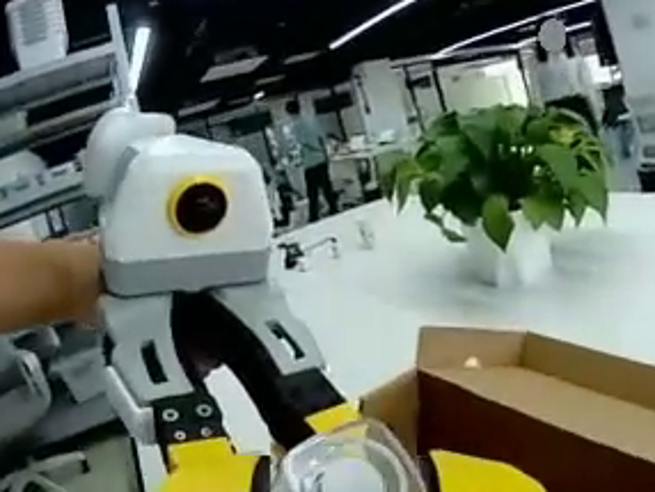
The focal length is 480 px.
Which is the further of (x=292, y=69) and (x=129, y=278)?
(x=292, y=69)

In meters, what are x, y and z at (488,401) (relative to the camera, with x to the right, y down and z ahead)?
(0.123, 0.119, 0.341)

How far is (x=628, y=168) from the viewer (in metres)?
3.561

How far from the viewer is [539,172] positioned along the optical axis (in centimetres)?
66.0

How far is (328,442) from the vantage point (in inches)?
4.20

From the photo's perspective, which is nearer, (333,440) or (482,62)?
(333,440)

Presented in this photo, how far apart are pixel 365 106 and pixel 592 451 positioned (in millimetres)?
5981

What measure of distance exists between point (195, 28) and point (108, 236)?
16.759ft

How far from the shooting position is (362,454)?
10.4 centimetres

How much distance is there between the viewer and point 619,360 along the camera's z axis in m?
0.384

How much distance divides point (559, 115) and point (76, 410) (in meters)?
2.455

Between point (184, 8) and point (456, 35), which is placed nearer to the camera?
point (184, 8)

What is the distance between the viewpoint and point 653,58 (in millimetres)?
4144

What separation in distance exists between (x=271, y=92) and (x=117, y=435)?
195.59 inches

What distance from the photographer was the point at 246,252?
21.2 cm

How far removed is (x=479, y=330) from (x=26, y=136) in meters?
3.795

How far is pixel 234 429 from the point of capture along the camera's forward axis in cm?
57.6

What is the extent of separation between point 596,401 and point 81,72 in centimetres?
255.5

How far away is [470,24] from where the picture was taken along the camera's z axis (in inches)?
220.60

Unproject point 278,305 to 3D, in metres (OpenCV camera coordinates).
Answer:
(-0.022, 0.027, 0.216)

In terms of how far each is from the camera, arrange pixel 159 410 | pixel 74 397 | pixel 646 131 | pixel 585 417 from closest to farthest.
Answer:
pixel 159 410 → pixel 585 417 → pixel 74 397 → pixel 646 131

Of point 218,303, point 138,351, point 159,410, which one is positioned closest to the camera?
point 159,410

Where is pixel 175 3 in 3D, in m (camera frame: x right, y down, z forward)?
(-1.382, -2.171, 3.791)
